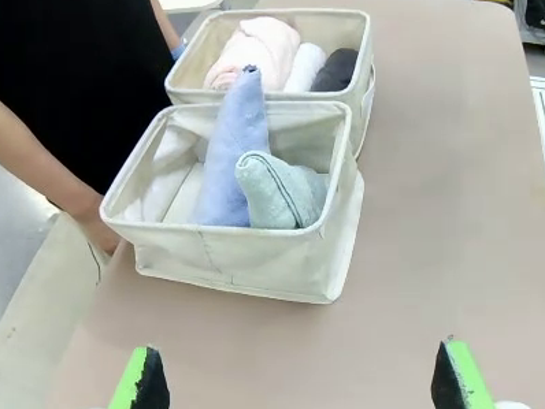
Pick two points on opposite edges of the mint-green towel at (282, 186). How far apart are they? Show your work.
Physical span ≈ 7.3 cm
Edges: (282, 159), (282, 229)
Span in pixels = 229 − 159 = 70 px
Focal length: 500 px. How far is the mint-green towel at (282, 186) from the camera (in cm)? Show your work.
Distance from the camera = focal length × physical span / span in pixels = 500 × 7.3 / 70 = 52.1 cm
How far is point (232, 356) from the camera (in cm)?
56.1
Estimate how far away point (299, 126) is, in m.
0.64
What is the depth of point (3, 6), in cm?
53.9
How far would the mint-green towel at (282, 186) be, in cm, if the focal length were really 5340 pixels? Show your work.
Distance from the camera = focal length × physical span / span in pixels = 5340 × 7.3 / 70 = 556.9 cm
